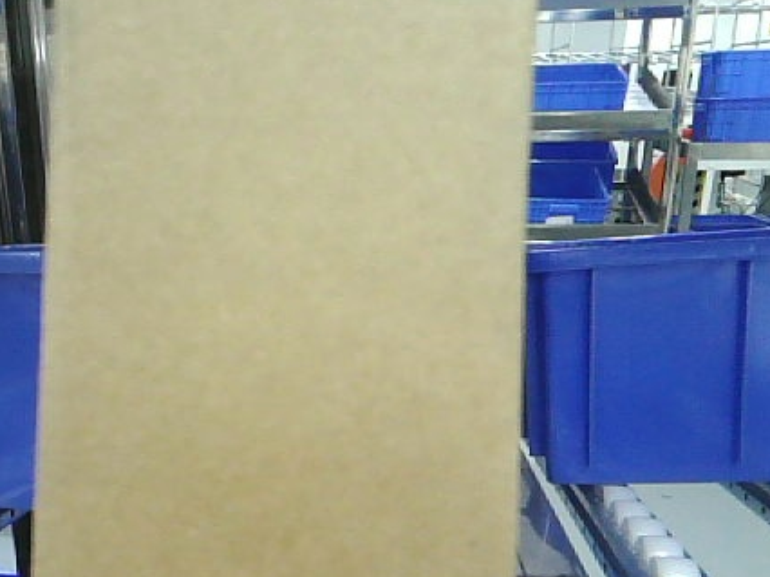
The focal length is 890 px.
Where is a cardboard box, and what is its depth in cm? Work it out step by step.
Position in the image: (284, 406)
Opposite edges: (42, 417), (519, 432)
Size in pixels = √((519 - 42)² + (432 - 417)²) = 477 px
Actual size ≈ 4.6 cm
Depth = focal length × actual size / size in pixels = 890 × 4.6 / 477 = 8.6 cm
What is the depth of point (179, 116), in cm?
8.5
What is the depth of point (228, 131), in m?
0.08
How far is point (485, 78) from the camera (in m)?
0.08
